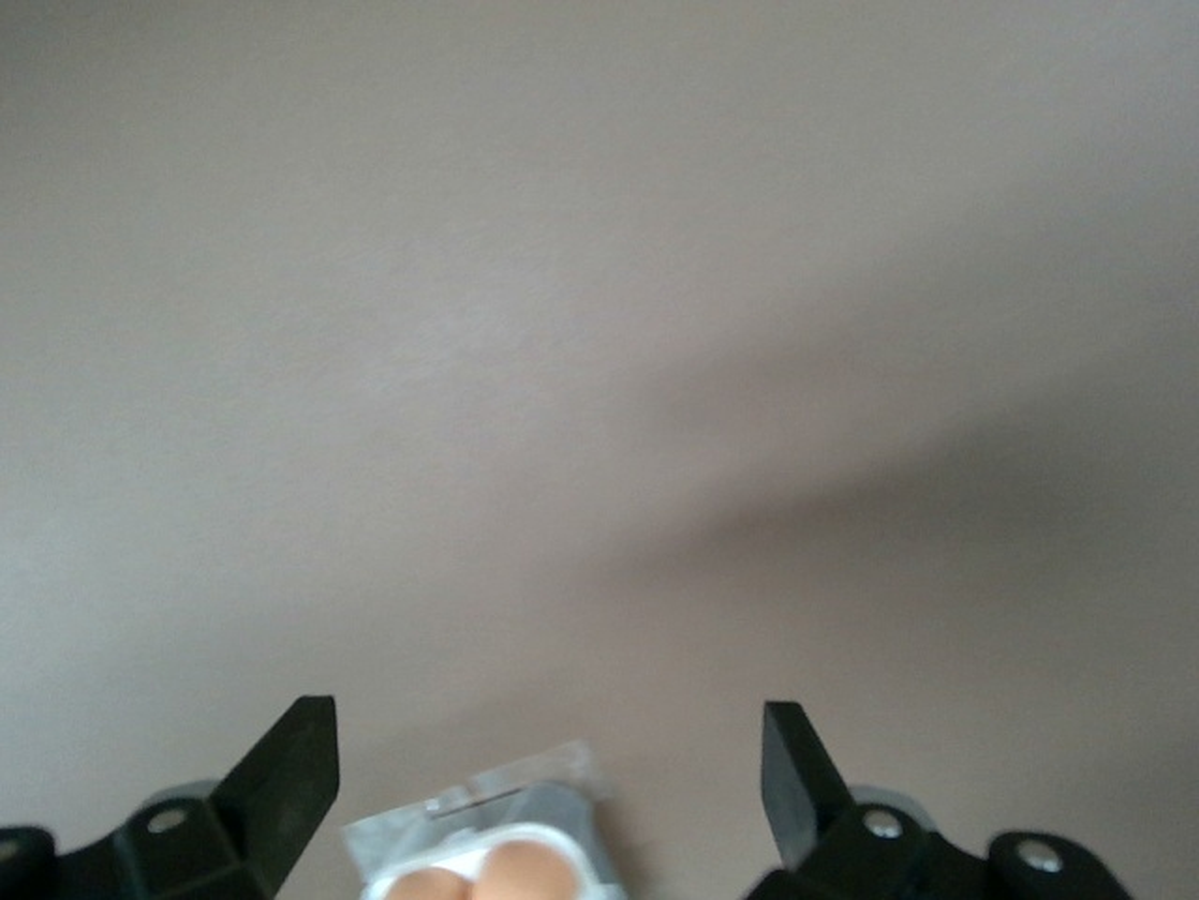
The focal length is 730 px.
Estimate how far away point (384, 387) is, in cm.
30.1
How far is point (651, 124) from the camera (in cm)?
26.8
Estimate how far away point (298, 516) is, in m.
0.32
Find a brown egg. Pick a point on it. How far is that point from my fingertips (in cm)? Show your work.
Where the fingertips would meet: at (556, 717), depth ≈ 16.4 cm
Brown egg: at (521, 870), depth ≈ 29.5 cm
Ahead = object depth − fingertip depth = 29.5 − 16.4 = 13.1 cm
Right of the fingertips ≈ -2.3 cm
Down from the fingertips ≈ 11.1 cm
Total distance = √(ahead² + right² + down²) = √(13.1² + (-2.3)² + 11.1²) = 17.3 cm
